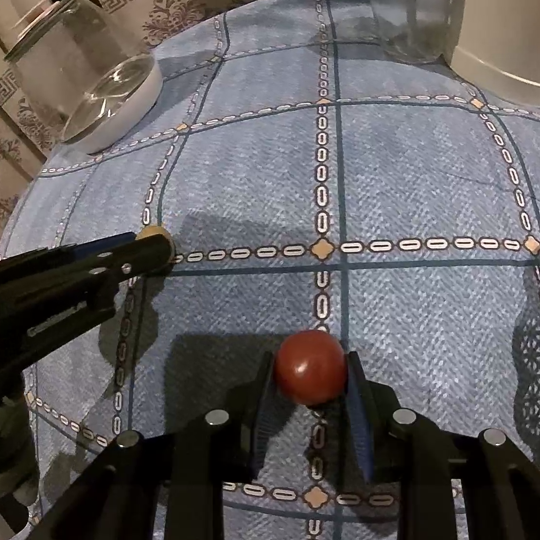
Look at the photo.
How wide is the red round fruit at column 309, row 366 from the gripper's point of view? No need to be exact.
3 centimetres

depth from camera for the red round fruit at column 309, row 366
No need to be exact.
10 centimetres

